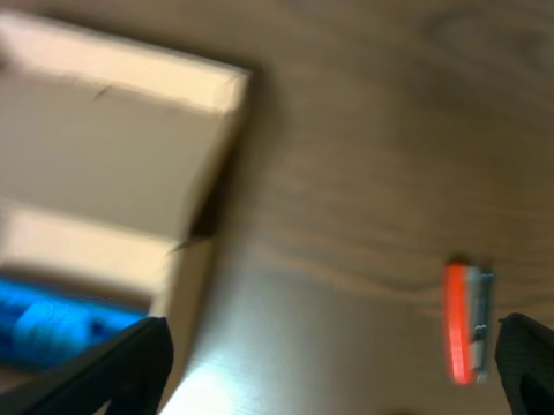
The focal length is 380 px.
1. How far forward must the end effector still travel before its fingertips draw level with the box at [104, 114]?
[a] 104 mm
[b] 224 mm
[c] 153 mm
[b]
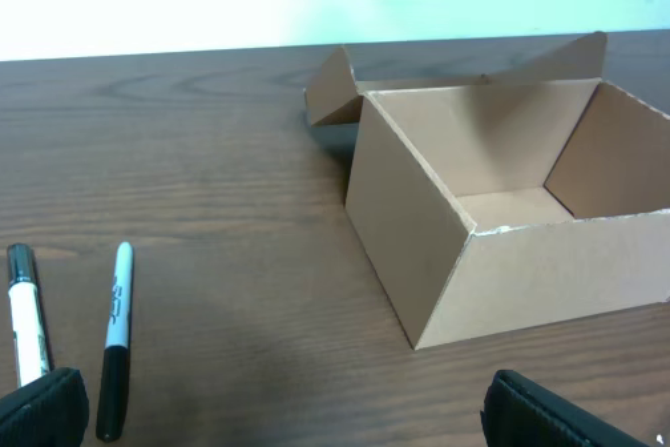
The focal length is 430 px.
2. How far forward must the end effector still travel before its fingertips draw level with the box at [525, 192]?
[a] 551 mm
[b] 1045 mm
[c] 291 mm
[c]
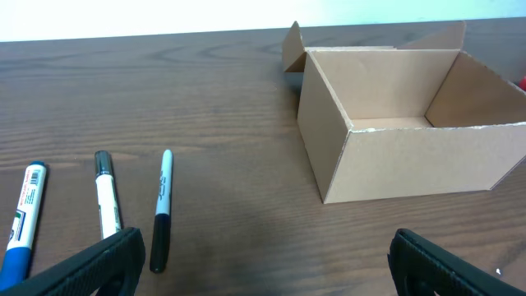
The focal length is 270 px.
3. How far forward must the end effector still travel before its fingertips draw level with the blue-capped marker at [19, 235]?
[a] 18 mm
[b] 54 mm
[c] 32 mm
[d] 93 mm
[d]
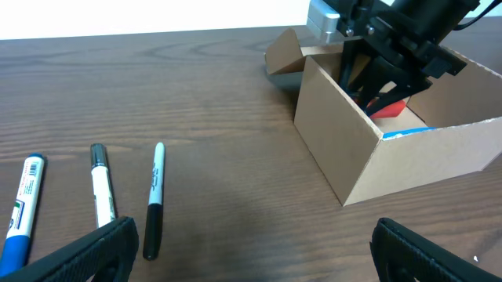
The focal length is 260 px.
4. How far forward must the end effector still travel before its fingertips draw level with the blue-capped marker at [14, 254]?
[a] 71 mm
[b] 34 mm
[a]
